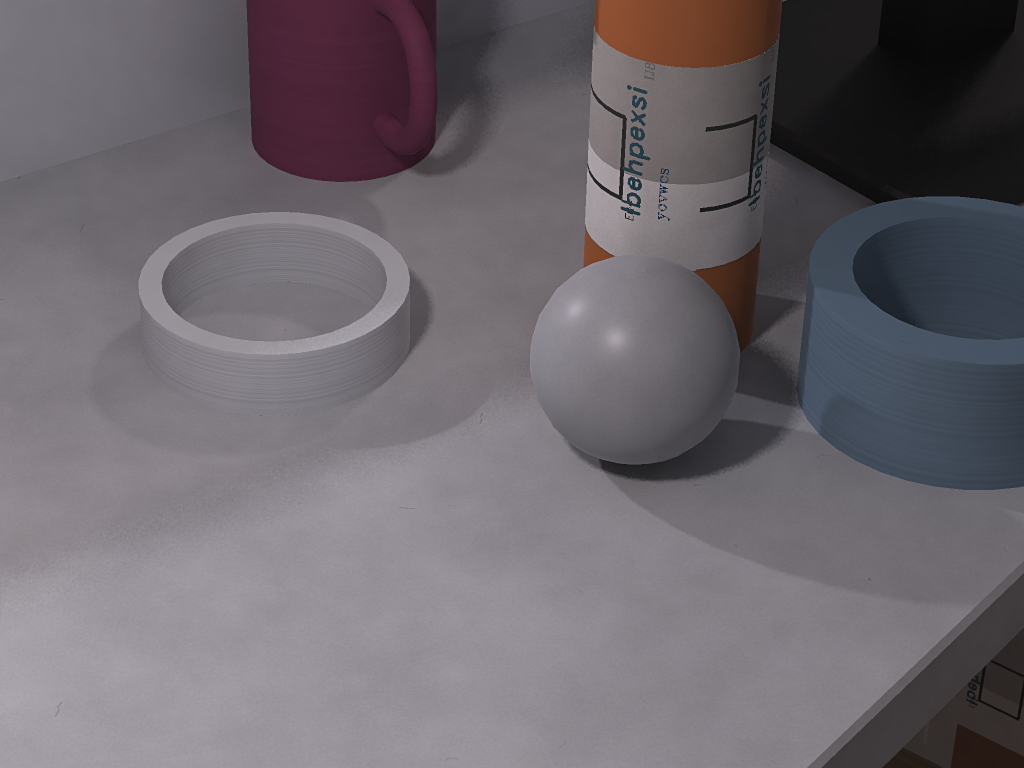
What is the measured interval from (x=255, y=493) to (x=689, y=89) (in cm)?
18.7

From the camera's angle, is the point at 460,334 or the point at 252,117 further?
the point at 252,117

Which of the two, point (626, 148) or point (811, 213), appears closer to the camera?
point (626, 148)

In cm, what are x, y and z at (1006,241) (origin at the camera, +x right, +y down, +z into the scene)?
(16.7, -4.8, 87.0)

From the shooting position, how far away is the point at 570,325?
79.6 centimetres

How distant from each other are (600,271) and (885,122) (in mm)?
242

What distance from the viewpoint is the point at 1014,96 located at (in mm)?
1026

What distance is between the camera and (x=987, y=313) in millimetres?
887

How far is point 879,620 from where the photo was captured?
76.7 cm

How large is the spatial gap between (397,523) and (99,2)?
27.1cm

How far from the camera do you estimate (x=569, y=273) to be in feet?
3.037

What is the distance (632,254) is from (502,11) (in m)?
0.261

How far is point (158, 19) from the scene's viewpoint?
980 millimetres

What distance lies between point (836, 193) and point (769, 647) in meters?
0.273

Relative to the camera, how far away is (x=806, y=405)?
85.2 centimetres

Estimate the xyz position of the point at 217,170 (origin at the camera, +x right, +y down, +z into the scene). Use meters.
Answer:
(-0.112, -0.081, 0.982)

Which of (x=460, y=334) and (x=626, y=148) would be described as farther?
(x=460, y=334)

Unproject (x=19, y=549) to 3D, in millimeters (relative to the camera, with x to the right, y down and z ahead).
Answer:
(-150, 50, 785)

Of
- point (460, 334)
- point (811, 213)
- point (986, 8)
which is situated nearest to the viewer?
point (460, 334)

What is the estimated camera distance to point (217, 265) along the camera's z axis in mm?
904

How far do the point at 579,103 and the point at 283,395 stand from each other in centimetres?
24.5

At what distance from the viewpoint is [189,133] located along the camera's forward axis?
1.006m

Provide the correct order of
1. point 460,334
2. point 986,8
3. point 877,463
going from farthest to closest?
1. point 986,8
2. point 460,334
3. point 877,463
